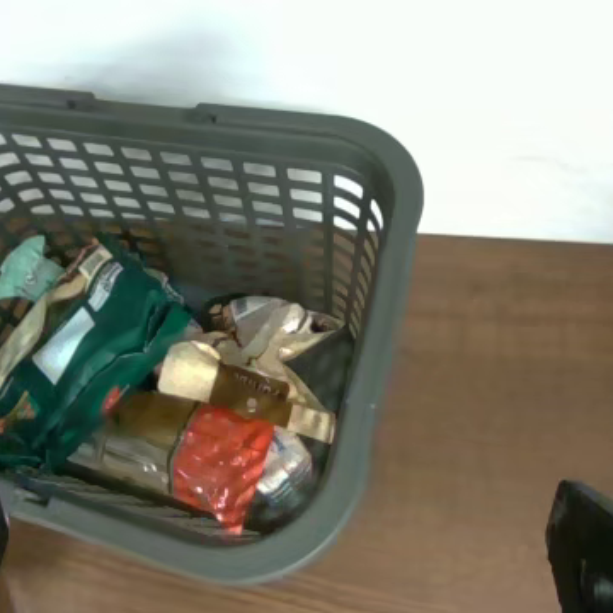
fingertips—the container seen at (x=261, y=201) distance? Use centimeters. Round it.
40 centimetres
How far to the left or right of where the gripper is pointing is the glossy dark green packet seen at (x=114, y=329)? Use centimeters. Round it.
left: 13 centimetres
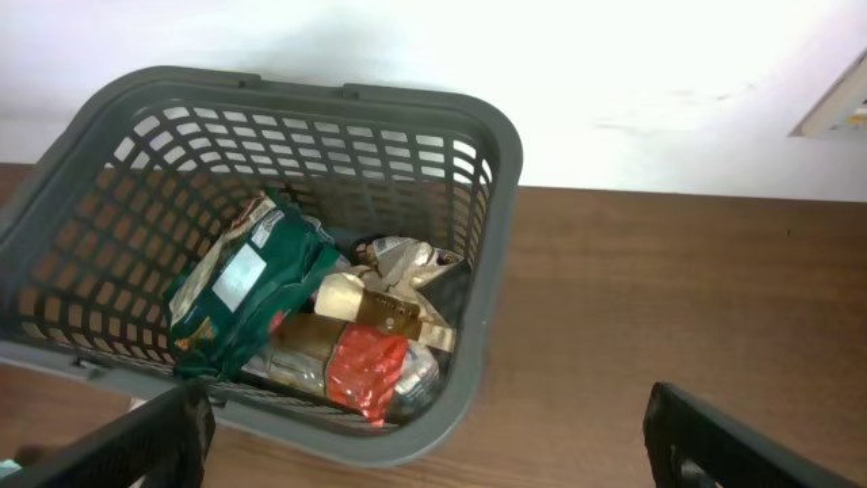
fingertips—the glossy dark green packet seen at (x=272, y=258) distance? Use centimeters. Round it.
38 centimetres
